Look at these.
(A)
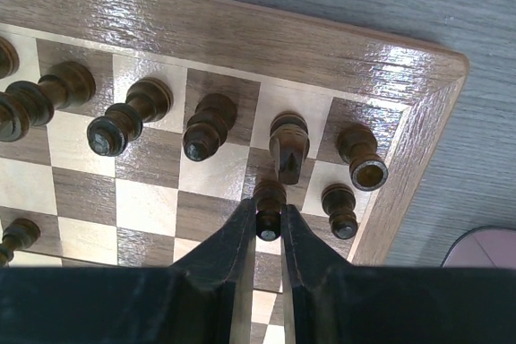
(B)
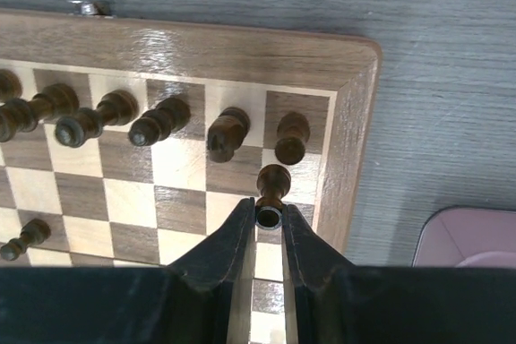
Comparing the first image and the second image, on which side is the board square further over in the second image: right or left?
right
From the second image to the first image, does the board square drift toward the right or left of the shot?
left
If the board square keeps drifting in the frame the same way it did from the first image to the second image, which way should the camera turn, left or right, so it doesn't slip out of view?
right
